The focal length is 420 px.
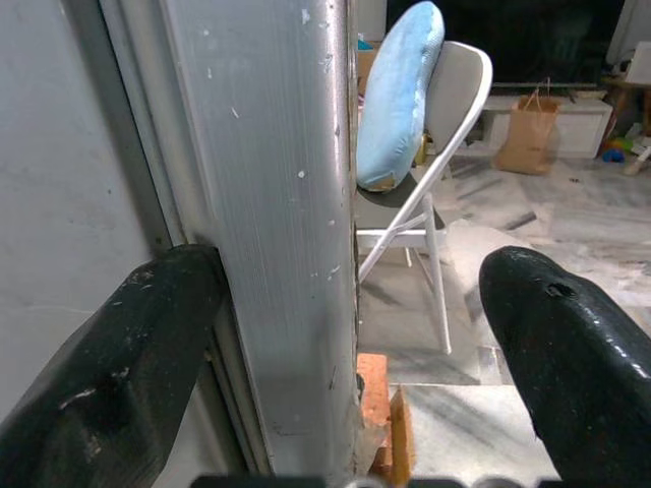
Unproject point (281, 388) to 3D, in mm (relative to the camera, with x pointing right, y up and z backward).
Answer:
(-13, -41, -115)

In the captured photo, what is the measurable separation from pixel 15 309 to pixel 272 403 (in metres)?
0.07

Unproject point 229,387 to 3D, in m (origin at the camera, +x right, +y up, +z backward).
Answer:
(-0.030, -0.044, -0.124)

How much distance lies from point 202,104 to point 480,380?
1.15 meters

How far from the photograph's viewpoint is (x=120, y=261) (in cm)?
9.7

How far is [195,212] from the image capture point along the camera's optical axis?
92mm

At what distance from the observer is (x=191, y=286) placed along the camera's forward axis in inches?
3.25

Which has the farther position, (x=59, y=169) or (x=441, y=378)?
(x=441, y=378)

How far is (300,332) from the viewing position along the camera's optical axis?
104mm

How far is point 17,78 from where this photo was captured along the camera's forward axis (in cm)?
7.3

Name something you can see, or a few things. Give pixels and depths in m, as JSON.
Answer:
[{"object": "fridge door", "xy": [280, 223], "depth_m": 0.087}]

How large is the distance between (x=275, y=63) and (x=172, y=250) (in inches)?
1.79

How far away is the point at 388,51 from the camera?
1066 millimetres

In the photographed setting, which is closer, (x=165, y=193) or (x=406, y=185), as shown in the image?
(x=165, y=193)

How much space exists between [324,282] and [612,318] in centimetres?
5.6

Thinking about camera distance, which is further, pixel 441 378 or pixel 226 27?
pixel 441 378

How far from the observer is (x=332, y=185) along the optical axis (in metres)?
0.09

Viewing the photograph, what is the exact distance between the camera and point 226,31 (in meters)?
0.07
